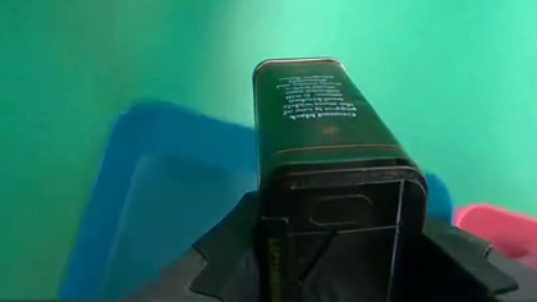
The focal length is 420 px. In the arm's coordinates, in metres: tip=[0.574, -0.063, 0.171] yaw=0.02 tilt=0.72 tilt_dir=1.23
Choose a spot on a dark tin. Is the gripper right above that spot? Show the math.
Dark tin: at (343, 188)
Going straight down, the gripper lands at: (326, 212)
Gap right in the picture: about -0.011 m (measured parallel to the ground, though from here the point appears right of the landing spot)
Gap up in the picture: about -0.001 m
Picture right, in the arm's axes = (cos(yaw), sin(yaw)) = (cos(0.02), sin(0.02)) = (1.000, 0.020)
Picture up, in the arm's axes = (-sin(yaw), cos(yaw)) = (-0.020, 1.000)
Move = gap right * picture right + gap up * picture up = -0.011 * (1.000, 0.020) + (-0.001) * (-0.020, 1.000) = (-0.011, -0.001) m
Goal = tip + move = (0.574, -0.063) + (-0.011, -0.001) = (0.563, -0.064) m
Length of the move = sqrt((-0.011)^2 + (-0.001)^2) = 0.011 m
Lined up (within 0.02 m)? 0.011 < 0.02, so yes
